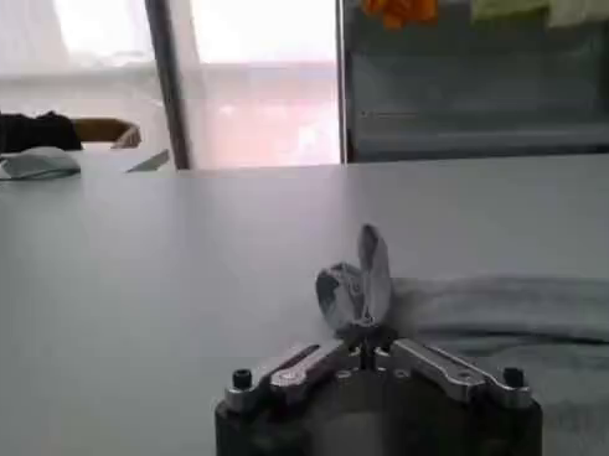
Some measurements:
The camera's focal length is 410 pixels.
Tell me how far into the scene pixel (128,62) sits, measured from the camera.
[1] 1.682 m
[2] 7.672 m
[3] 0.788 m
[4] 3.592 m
1
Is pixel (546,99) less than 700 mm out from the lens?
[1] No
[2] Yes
1
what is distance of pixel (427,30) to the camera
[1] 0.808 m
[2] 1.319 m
2
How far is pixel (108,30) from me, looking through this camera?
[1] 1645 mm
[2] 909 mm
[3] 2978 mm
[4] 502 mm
1
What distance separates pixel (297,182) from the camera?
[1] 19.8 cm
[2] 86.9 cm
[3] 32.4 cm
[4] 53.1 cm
4
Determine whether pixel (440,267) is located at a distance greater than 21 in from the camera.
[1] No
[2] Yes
1
